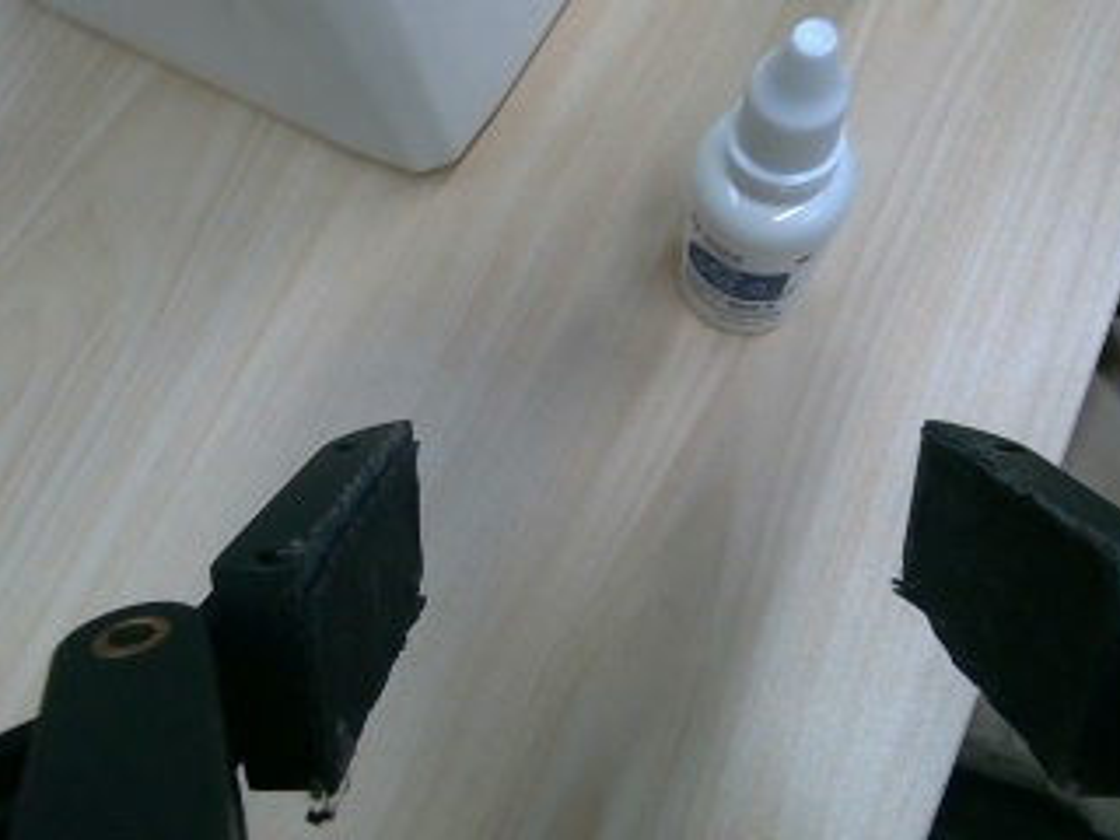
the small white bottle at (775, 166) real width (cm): 2.9
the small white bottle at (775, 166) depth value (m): 0.128
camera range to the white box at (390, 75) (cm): 15.3
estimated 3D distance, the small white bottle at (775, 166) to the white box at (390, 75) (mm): 81
